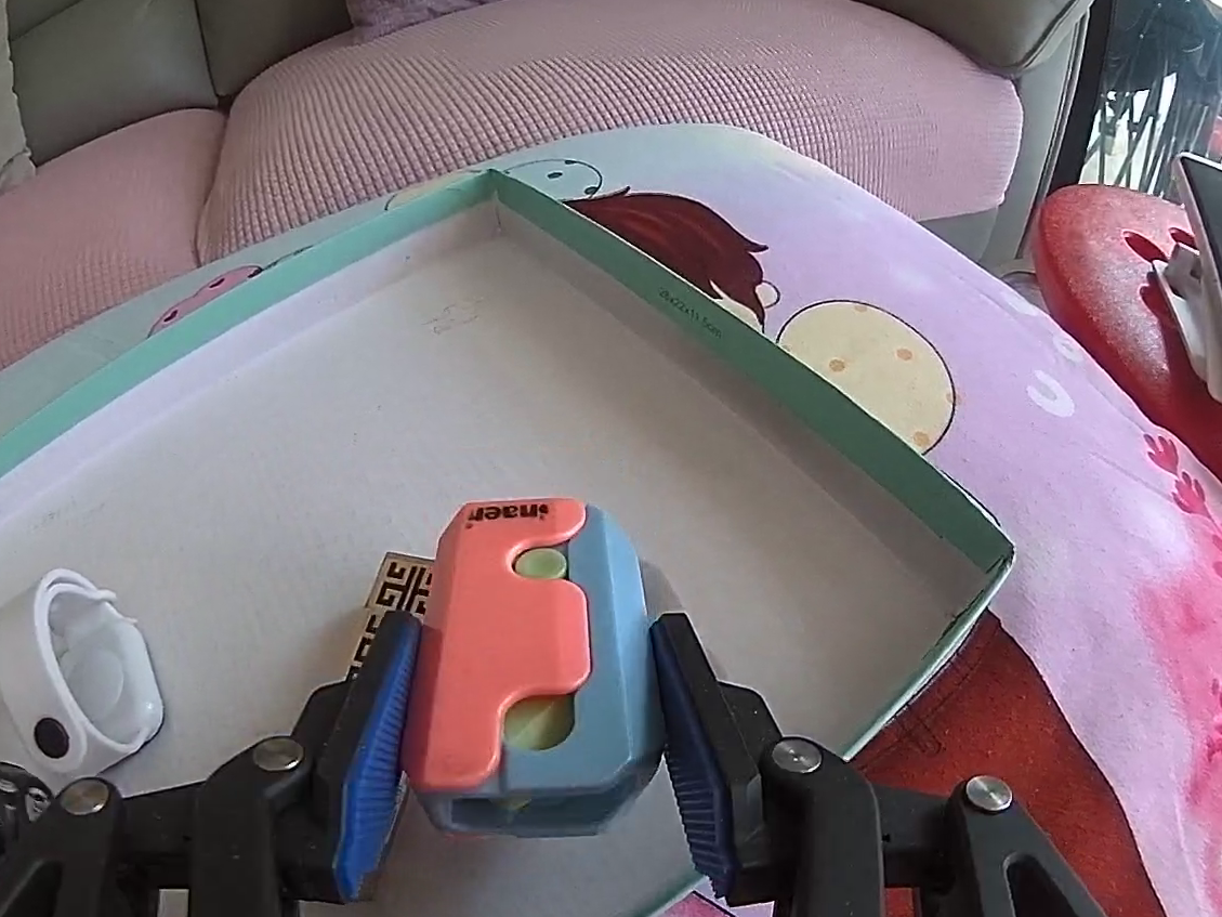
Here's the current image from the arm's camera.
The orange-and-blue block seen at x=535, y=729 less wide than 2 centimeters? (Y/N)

N.

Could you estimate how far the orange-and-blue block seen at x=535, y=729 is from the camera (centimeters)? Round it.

Roughly 10 centimeters from the viewpoint.

